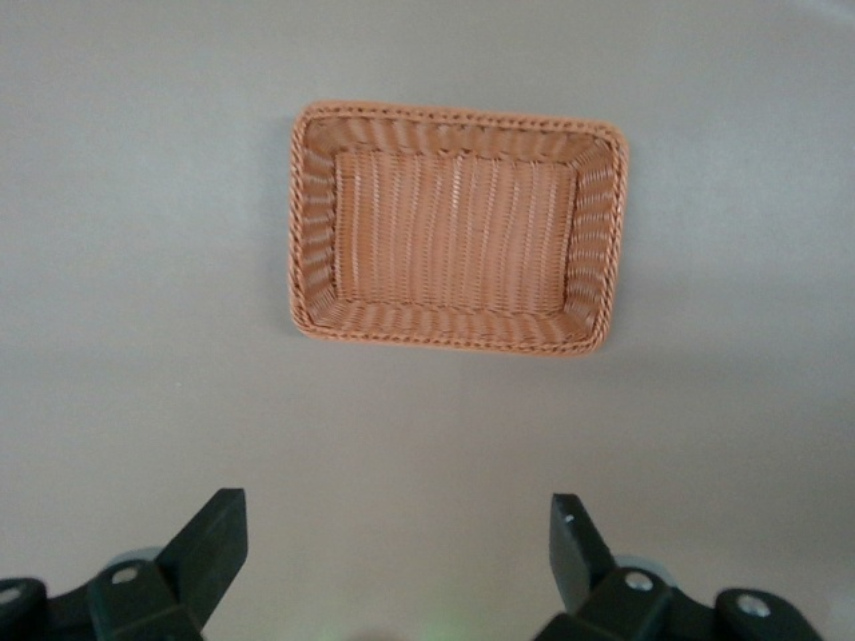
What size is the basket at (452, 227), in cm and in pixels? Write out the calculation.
Actual span ≈ 34.0 cm
Edges: (292, 216), (618, 240)
Apparent span = sqrt((618 - 292)^2 + (240 - 216)^2) = 327 px
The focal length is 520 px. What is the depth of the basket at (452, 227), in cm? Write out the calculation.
Depth = focal length * actual span / apparent span = 520 * 34.0 / 327 = 54.1 cm
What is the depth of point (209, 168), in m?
0.59
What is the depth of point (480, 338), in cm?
57.3
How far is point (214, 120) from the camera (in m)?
0.58
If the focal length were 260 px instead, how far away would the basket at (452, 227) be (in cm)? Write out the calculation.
Depth = focal length * actual span / apparent span = 260 * 34.0 / 327 = 27.0 cm
